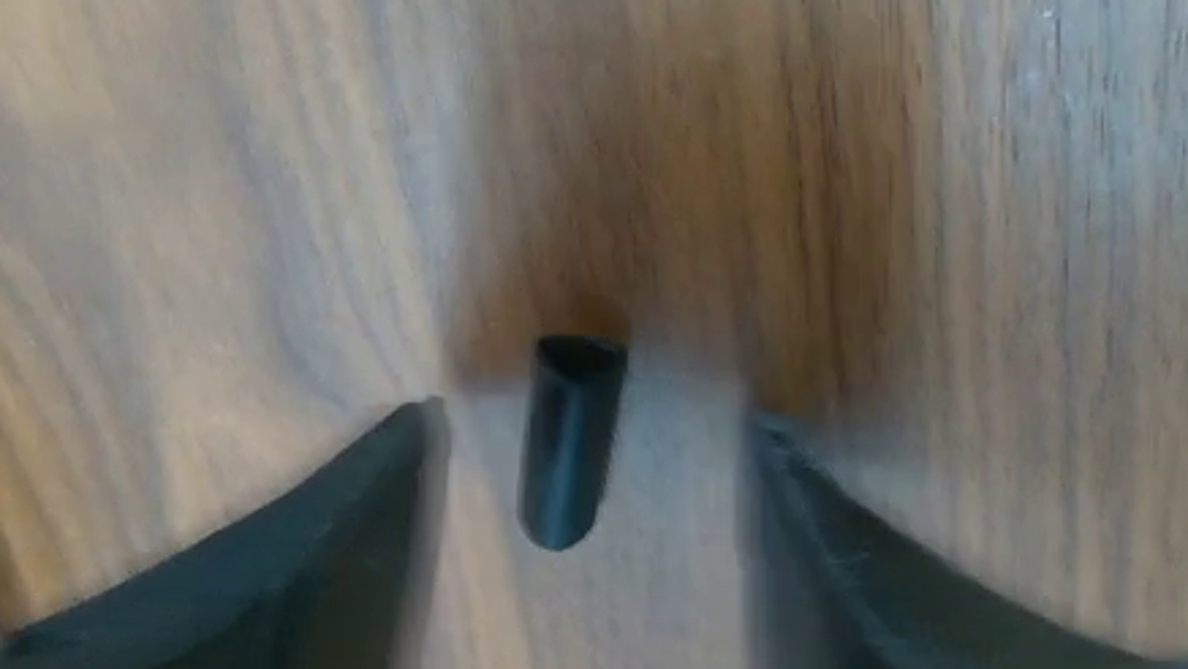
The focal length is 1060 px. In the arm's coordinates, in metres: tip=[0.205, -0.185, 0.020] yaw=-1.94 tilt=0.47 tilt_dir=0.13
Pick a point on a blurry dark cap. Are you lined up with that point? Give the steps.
Blurry dark cap: at (566, 441)
Where the gripper would land: (586, 431)
Gap right in the image ~ -0.002 m
Gap up in the image ~ 0.000 m
Image right, in the arm's axes = (cos(yaw), sin(yaw)) = (cos(-1.94), sin(-1.94)) = (-0.361, -0.933)
Image up, in the arm's axes = (-sin(yaw), cos(yaw)) = (0.933, -0.361)
Move = gap right * image right + gap up * image up = -0.002 * (-0.361, -0.933) + 0.000 * (0.933, -0.361) = (0.001, 0.002) m
Target = tip + move = (0.205, -0.185) + (0.001, 0.002) = (0.206, -0.183) m
Length of the move = sqrt(0.001**2 + 0.002**2) = 0.002 m
Lined up (within 0.02 m)? 0.002 < 0.02, so yes
